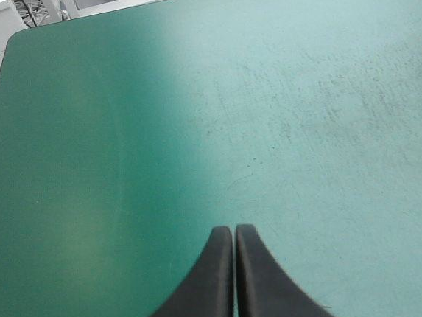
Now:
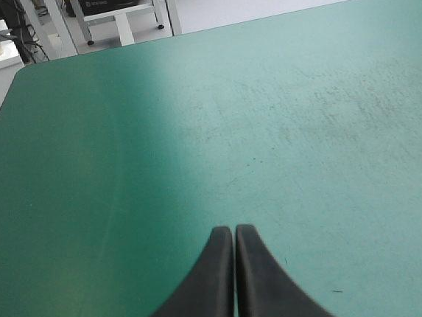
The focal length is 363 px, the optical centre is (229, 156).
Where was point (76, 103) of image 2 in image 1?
[72, 82]
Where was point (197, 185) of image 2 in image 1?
[198, 187]
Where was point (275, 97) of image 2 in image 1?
[278, 85]
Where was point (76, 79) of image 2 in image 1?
[71, 52]
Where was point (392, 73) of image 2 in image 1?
[400, 60]
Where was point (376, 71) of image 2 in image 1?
[384, 57]
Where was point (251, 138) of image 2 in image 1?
[252, 134]
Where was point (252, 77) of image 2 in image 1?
[255, 57]
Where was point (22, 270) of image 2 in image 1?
[35, 271]
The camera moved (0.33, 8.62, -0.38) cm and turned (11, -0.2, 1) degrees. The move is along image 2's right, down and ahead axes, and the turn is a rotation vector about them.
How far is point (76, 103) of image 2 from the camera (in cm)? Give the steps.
Same point in image 1: (72, 82)
Lens distortion: small
Without the rotation = (72, 82) rotated by (-11, 0.2, -1) degrees = (76, 155)
Parallax in y = 155 - 103 = 52 px
Pixels from centre = 155 - 156 = -1 px
Depth = (focal length × move down - pixels from centre × move ahead) / parallax = (363 × 8.62 - (-1) × (-0.38)) / 52 = (3129.06 - 0.38) / 52 = 3128.68 / 52 = 60.2 cm
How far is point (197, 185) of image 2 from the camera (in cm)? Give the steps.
Same point in image 1: (198, 187)
Lens distortion: small
Without the rotation = (198, 187) rotated by (-11, 0.2, -1) degrees = (199, 260)
Parallax in y = 260 - 185 = 75 px
Pixels from centre = 260 - 156 = 104 px
Depth = (focal length × move down - pixels from centre × move ahead) / parallax = (363 × 8.62 - 104 × (-0.38)) / 75 = (3129.06 - (-39.52)) / 75 = 3168.58 / 75 = 42.2 cm
